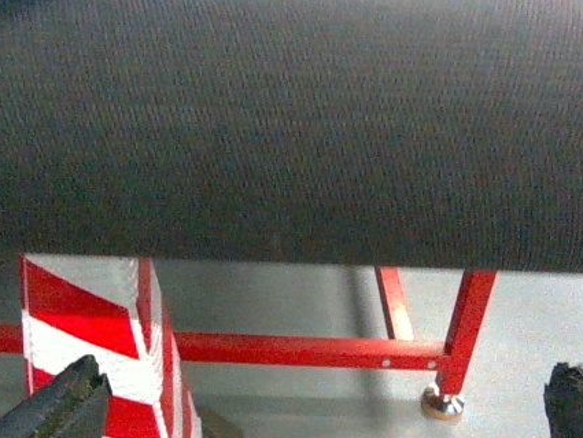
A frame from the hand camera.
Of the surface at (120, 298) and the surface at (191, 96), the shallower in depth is the surface at (191, 96).
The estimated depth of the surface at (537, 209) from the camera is 14.5 cm.
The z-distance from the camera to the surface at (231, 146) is 13.7 cm.
